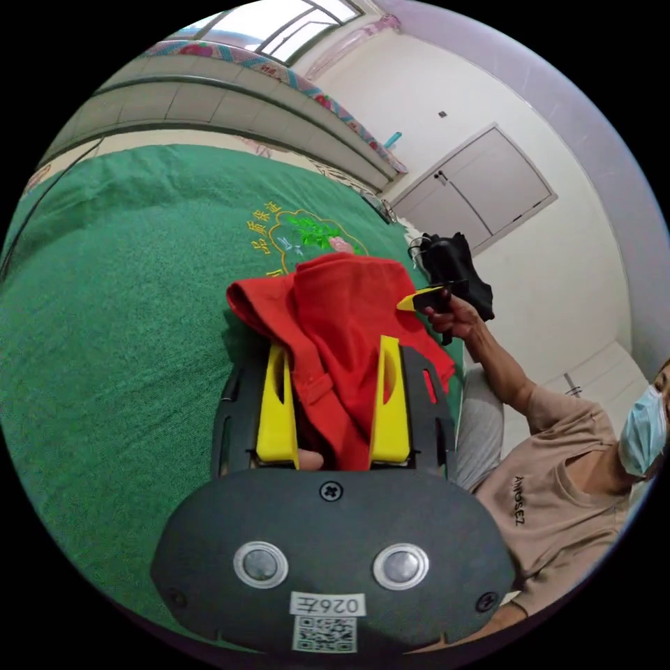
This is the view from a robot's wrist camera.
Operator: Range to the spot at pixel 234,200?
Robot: 0.222 m.
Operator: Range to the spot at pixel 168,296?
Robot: 0.122 m.
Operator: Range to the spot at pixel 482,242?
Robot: 1.740 m.
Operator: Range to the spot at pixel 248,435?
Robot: 0.066 m.
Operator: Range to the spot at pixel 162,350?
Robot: 0.105 m.
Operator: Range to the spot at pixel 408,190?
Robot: 1.883 m.
